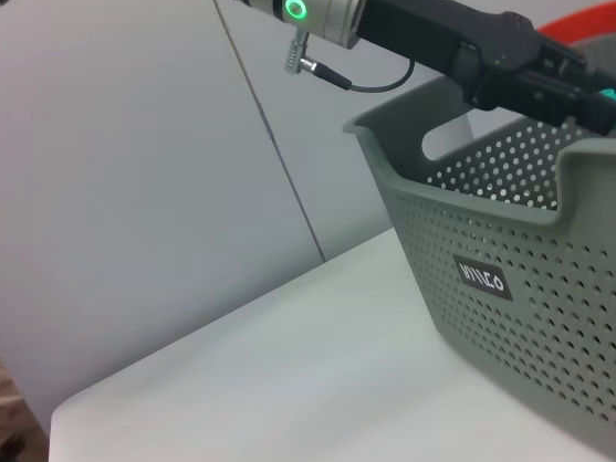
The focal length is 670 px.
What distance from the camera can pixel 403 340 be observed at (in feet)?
1.95

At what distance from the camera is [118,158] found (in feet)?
2.54

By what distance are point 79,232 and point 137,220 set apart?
6.6 cm

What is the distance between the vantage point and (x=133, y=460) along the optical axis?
587 mm

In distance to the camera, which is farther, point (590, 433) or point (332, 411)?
point (332, 411)

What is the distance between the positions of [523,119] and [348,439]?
1.034 feet

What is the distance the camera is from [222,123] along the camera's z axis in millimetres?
807

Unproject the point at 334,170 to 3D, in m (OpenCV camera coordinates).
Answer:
(0.034, -0.078, 0.868)

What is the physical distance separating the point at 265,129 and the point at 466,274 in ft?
1.49

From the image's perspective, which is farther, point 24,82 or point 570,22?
point 24,82

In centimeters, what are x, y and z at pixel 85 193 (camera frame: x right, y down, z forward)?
(-25.3, -4.2, 76.6)

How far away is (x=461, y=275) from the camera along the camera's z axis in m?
0.43

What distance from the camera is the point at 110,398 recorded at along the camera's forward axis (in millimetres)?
727

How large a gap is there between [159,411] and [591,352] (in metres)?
0.44

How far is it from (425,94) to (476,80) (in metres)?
0.14

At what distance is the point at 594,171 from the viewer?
0.27 m

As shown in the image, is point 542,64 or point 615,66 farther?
point 615,66

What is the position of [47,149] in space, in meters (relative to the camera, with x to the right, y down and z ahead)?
(-0.288, -0.090, 0.745)

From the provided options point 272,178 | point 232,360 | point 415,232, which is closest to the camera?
point 415,232

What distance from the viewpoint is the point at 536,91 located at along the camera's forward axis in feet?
1.35

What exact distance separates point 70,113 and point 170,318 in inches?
10.56

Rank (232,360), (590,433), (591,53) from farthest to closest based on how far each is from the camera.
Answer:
(232,360) → (591,53) → (590,433)

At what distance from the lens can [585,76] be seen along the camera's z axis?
418mm
